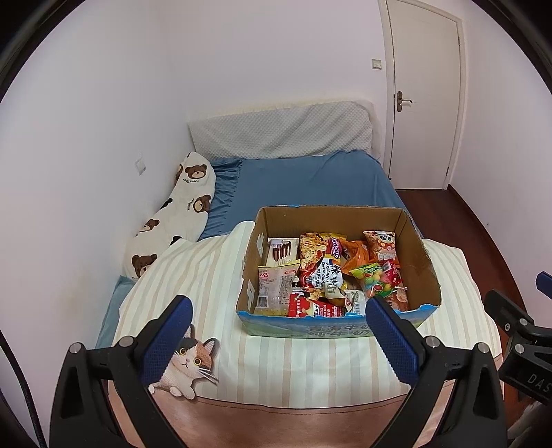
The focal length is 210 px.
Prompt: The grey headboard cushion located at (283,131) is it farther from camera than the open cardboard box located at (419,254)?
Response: Yes.

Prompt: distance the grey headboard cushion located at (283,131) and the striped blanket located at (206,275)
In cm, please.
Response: ~141.5cm

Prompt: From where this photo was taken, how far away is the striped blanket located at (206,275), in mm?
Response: 440mm or so.

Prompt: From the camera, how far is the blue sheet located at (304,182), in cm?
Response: Maybe 131.9cm.

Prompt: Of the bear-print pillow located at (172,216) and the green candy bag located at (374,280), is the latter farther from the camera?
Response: No.

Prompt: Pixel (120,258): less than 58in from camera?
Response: Yes.

